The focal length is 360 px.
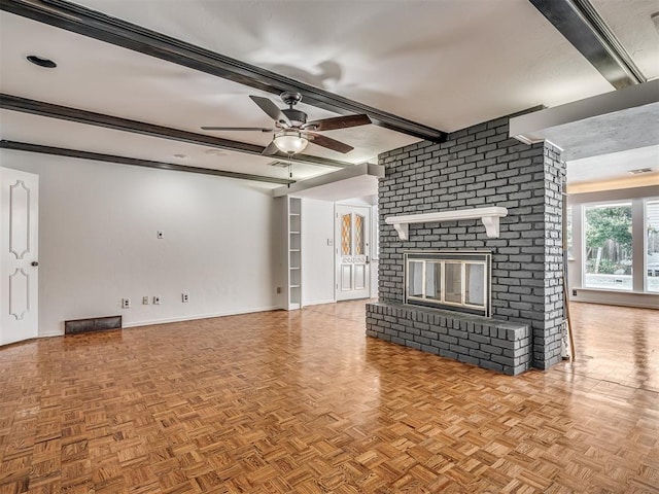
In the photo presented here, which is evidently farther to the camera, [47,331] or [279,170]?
[279,170]

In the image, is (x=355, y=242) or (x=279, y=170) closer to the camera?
(x=279, y=170)

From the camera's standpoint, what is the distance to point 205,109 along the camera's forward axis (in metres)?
3.47

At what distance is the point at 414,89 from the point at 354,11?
1.16 meters

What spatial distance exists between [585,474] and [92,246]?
19.3 ft

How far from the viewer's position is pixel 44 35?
2264 millimetres

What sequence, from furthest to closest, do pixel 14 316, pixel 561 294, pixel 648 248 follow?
1. pixel 648 248
2. pixel 14 316
3. pixel 561 294

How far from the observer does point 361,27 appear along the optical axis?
7.18 ft

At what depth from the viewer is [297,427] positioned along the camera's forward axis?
2.30m

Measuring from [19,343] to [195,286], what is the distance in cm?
230

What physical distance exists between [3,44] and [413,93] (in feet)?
9.86

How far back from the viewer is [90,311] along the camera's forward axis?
5.09 meters

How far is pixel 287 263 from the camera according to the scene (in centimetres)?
668

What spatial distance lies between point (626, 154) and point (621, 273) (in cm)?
317

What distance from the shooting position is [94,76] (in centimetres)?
282

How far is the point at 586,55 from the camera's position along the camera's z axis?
7.88 ft

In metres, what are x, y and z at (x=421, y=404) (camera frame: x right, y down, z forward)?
(0.68, 1.16, 2.61)

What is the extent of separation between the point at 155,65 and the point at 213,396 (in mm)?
2567

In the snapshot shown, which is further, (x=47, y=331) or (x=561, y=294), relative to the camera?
(x=47, y=331)

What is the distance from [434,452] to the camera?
201 cm

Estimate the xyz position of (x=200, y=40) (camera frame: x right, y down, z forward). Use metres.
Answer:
(-0.84, -1.35, 2.32)

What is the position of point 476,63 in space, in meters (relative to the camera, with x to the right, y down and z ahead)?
(1.08, -1.36, 2.62)

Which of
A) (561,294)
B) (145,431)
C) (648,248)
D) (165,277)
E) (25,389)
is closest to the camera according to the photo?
(145,431)
